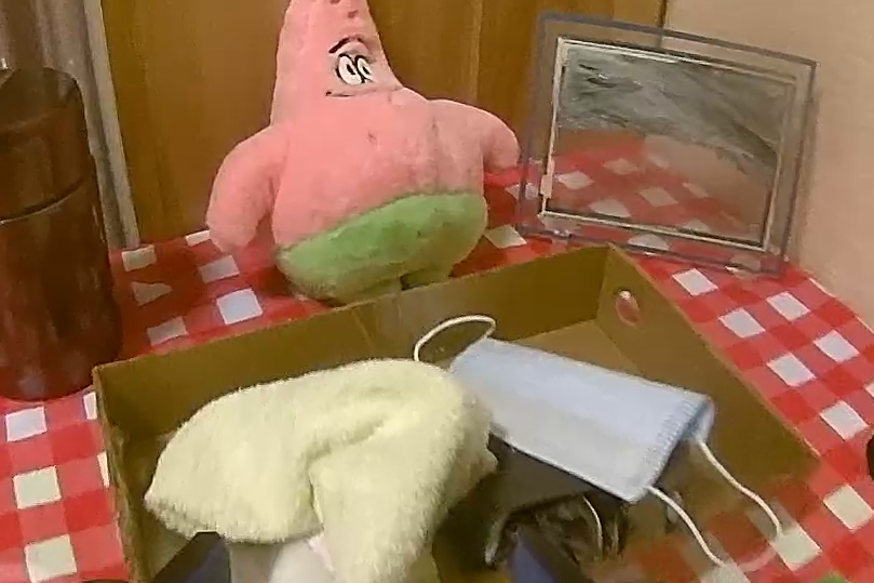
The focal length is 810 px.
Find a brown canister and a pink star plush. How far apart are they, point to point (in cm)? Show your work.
Brown canister: pixel (18, 241), depth: about 43.7 cm
Pink star plush: pixel (358, 145), depth: about 50.0 cm
Offset in the image plane: about 20.9 cm
Depth offset = 50.0 - 43.7 = 6.3 cm
Straight-line distance = sqrt(offset in the image plane^2 + depth offset^2) = sqrt(20.9^2 + 6.3^2) = 21.8 cm
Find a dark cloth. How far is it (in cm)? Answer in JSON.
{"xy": [536, 502], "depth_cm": 38.3}
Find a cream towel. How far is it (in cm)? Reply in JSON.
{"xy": [332, 458], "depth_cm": 35.7}
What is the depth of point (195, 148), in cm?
60.6
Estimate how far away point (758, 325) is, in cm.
55.3
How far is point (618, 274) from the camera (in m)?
0.515
